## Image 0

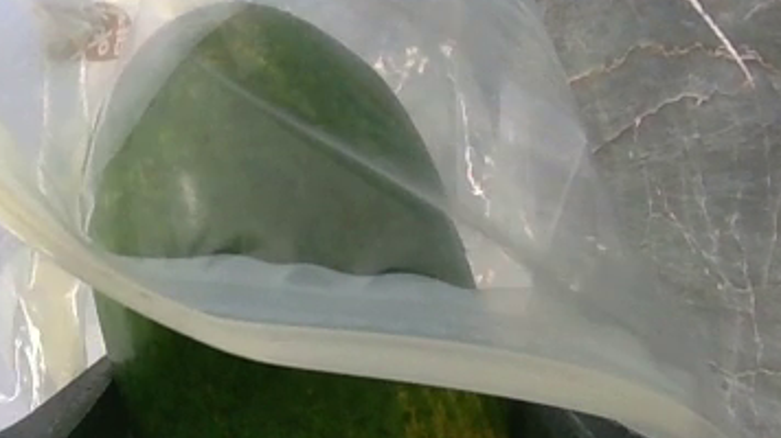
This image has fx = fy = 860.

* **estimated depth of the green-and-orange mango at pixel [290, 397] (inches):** 4.5
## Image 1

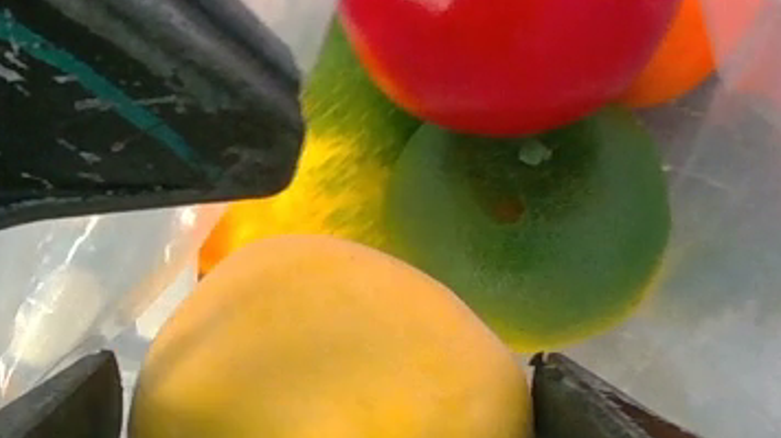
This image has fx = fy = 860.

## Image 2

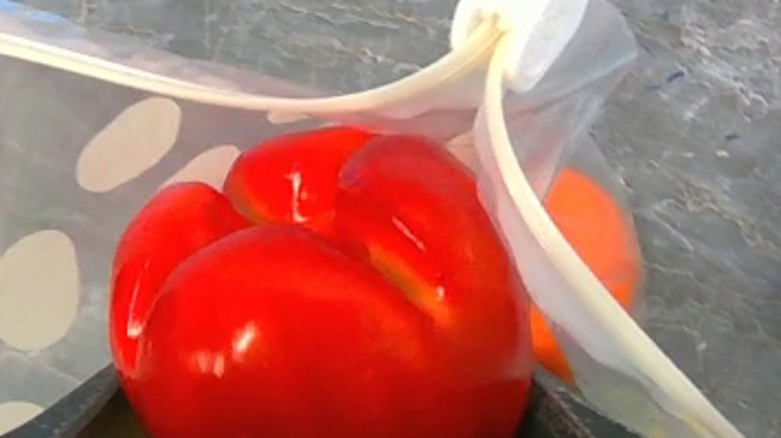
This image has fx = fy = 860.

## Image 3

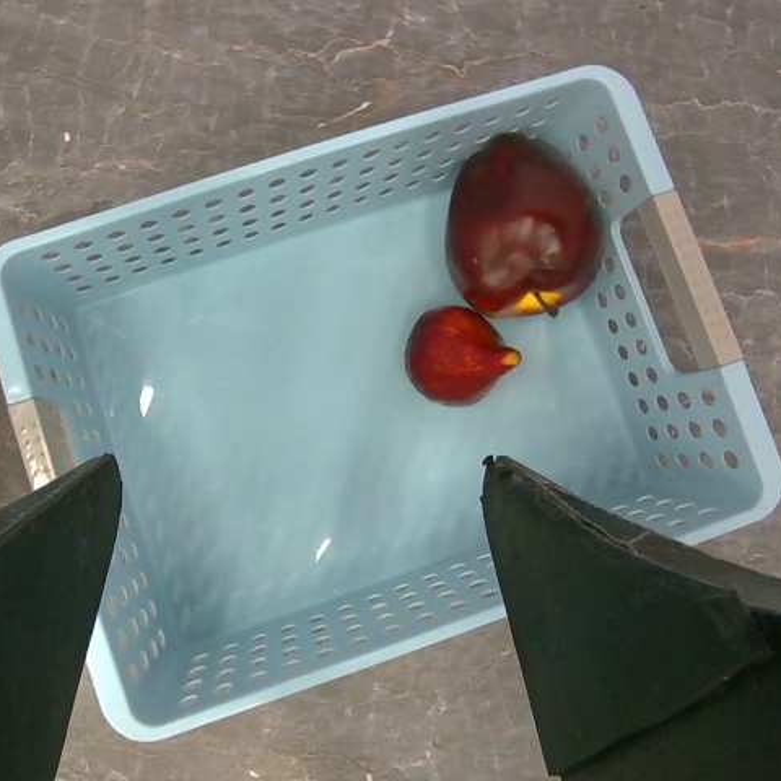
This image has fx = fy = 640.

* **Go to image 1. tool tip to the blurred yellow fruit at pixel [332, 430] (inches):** 1.5
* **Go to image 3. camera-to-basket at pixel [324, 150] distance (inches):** 10.5
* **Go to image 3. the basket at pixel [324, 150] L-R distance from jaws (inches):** right: 0.4
